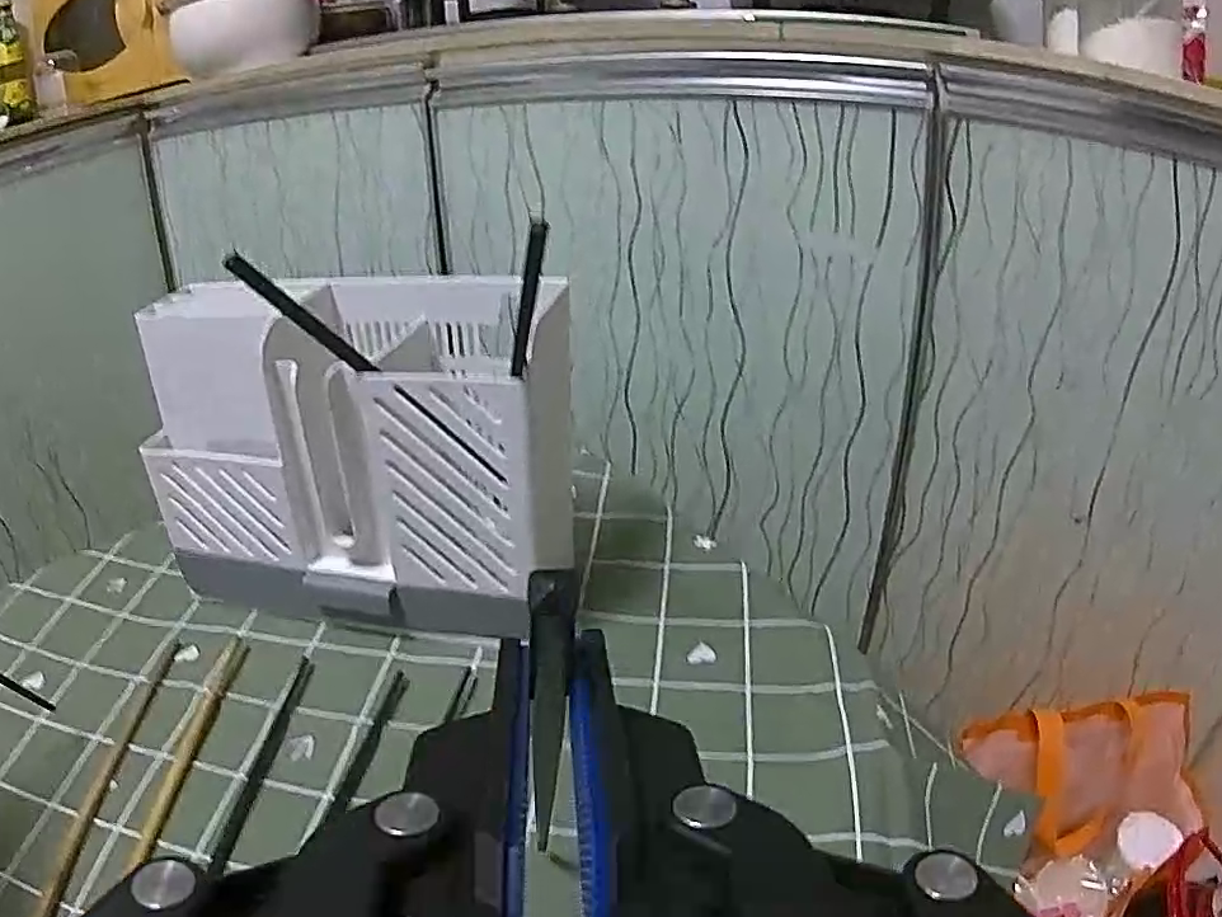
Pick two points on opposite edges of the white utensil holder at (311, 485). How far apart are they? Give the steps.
Real size ≈ 18.7 cm
Opposite edges: (353, 278), (358, 617)
Size in the image = √((358 − 353)² + (617 − 278)²) = 339 px
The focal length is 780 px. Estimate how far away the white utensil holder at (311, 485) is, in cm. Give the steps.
Depth = focal length × real size ÷ size in the image = 780 × 18.7 ÷ 339 = 43.0 cm
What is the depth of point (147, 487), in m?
0.993
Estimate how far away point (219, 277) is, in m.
0.907
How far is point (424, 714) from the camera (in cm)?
38.0
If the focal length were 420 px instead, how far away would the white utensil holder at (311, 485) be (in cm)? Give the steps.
Depth = focal length × real size ÷ size in the image = 420 × 18.7 ÷ 339 = 23.2 cm
